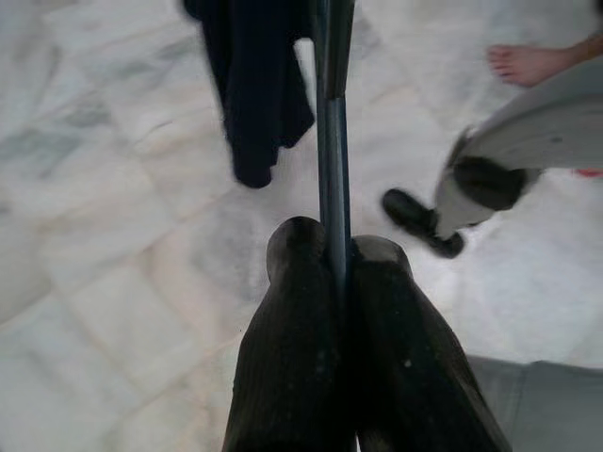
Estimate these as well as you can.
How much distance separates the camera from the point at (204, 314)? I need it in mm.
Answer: 746 mm
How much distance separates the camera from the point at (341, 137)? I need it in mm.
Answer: 84 mm
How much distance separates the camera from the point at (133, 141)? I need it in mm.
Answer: 804 mm
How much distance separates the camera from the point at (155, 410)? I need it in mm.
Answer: 723 mm
